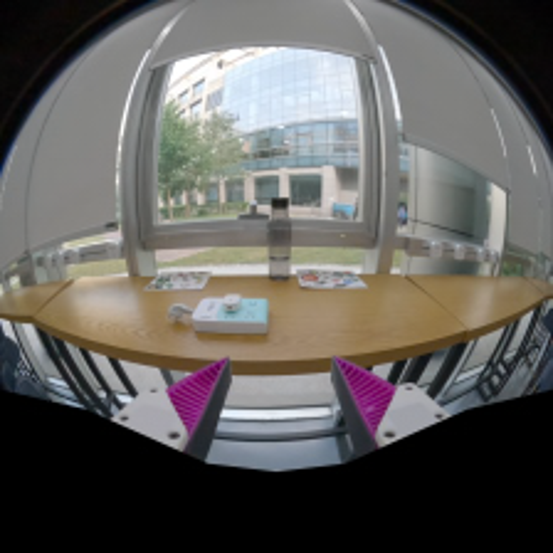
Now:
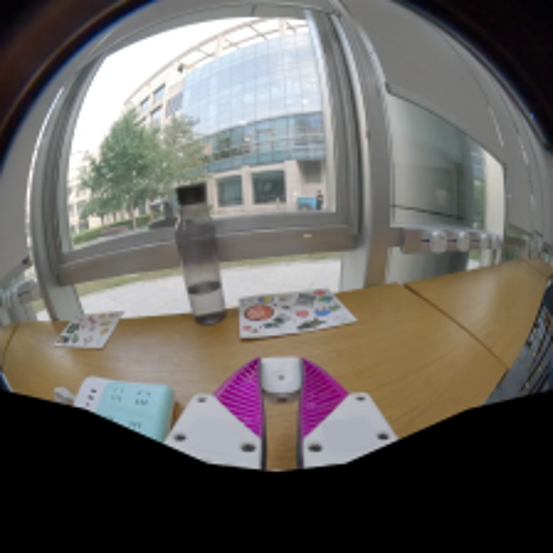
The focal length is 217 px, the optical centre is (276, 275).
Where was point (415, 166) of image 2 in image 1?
[435, 187]
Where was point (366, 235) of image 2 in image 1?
[380, 239]
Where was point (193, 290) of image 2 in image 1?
[272, 258]
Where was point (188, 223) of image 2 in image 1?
[277, 219]
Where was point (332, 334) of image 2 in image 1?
[352, 292]
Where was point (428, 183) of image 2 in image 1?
[444, 203]
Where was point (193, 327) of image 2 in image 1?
[268, 282]
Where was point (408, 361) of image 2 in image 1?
[394, 308]
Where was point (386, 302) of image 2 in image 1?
[388, 282]
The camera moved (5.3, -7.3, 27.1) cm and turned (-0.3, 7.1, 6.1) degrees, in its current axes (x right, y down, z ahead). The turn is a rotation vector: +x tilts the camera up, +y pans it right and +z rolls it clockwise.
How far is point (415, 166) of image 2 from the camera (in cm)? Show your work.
Same point in image 1: (435, 187)
Lens distortion: too large to triangulate
Depth ≈ 104.3 cm
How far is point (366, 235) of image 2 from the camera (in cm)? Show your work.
Same point in image 1: (380, 239)
Lens distortion: too large to triangulate
Depth ≈ 46.5 cm
